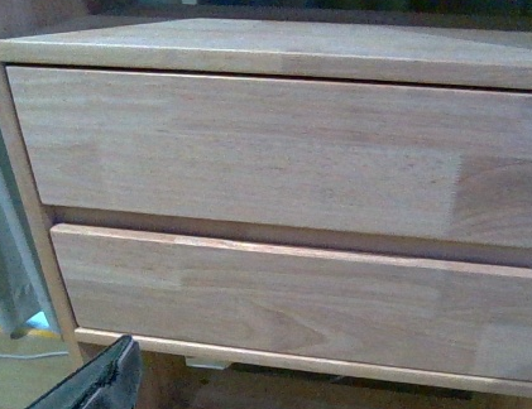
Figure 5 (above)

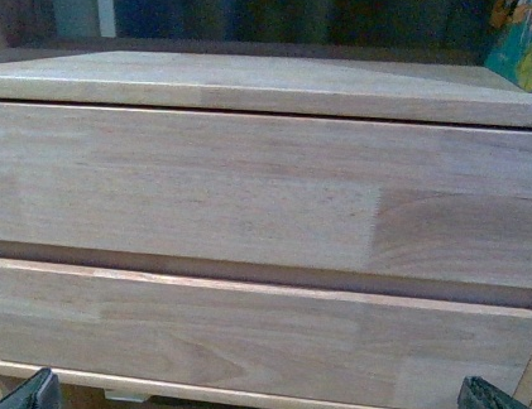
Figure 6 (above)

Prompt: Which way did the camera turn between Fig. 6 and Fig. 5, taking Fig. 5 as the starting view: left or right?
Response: right

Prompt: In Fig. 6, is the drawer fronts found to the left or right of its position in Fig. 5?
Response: left

